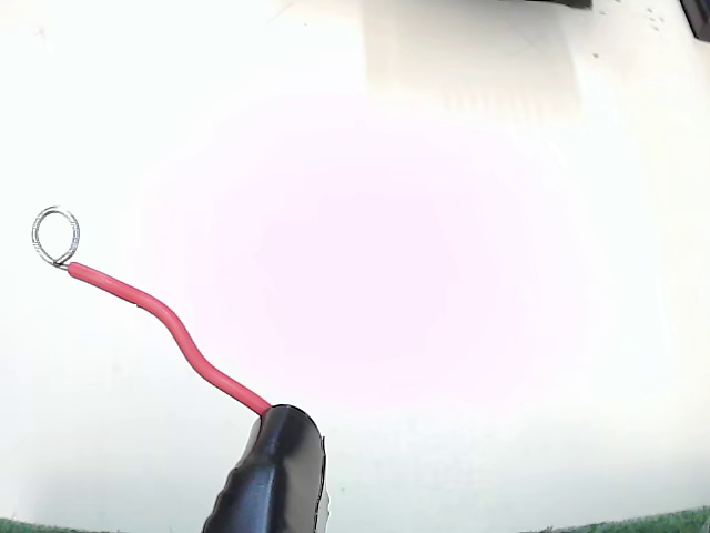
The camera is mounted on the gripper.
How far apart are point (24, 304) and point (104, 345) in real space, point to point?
Approx. 39 millimetres.

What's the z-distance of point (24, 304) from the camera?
Approx. 270 millimetres.

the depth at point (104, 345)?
Approx. 268 millimetres.

